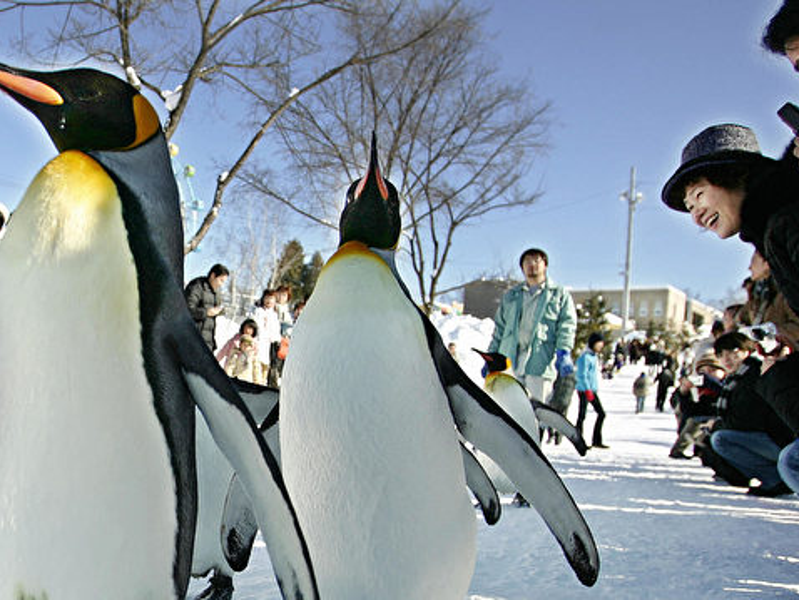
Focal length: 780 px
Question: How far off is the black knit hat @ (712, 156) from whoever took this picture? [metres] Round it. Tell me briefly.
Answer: Depth: 2.0 m.

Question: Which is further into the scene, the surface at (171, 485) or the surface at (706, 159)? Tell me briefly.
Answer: The surface at (706, 159) sits farther back.

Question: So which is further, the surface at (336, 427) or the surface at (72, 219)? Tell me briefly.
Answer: The surface at (336, 427), I'd say.

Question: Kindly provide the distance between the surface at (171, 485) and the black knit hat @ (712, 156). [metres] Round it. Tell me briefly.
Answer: About 1.6 m apart.

